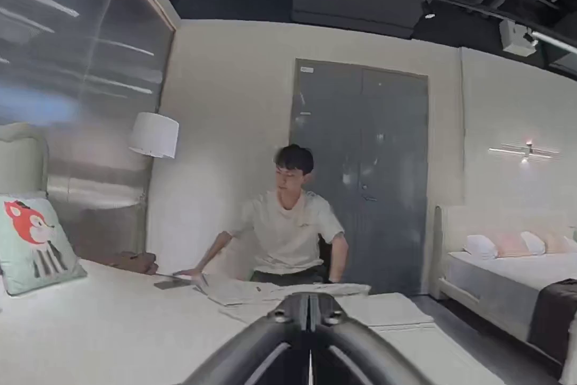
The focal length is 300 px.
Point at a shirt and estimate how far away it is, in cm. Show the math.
Location: (287, 235)
Edge pixels: (261, 195), (314, 266)
Size in pixels = √((314 − 261)² + (266 − 195)²) = 89 px
Actual size ≈ 49.8 cm
Distance from the camera = focal length × actual size ÷ size in pixels = 300 × 49.8 ÷ 89 = 167.9 cm
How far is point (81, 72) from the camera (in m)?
1.566
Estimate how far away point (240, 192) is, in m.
2.804
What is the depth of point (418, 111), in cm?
304.9
